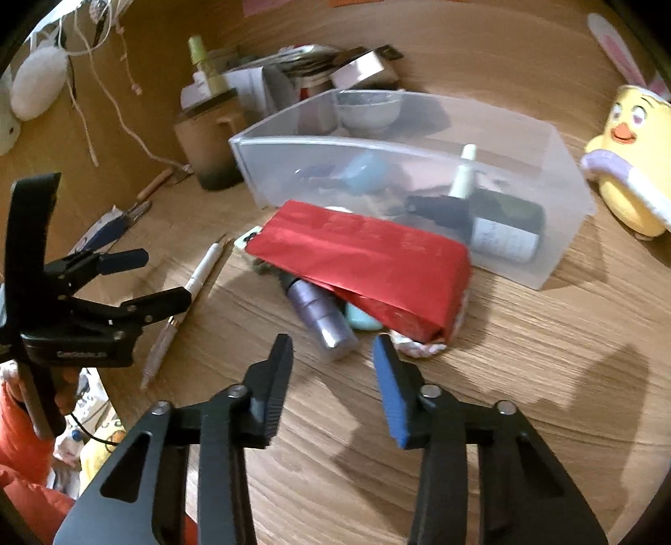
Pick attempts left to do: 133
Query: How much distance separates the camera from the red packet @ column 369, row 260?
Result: The red packet @ column 369, row 260 sits about 133 mm away.
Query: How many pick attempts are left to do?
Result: There are 133 pick attempts left to do.
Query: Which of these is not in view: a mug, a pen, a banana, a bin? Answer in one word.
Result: Banana
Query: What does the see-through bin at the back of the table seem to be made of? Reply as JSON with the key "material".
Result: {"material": "plastic"}
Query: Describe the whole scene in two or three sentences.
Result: A black two-fingered gripper reaches over a wood-grain tabletop towards a red packet lying on top of some small items. Behind it are a translucent bin, a mug and a yellow figure with bunny ears. Another black gripper comes in from the left, near a white pen.
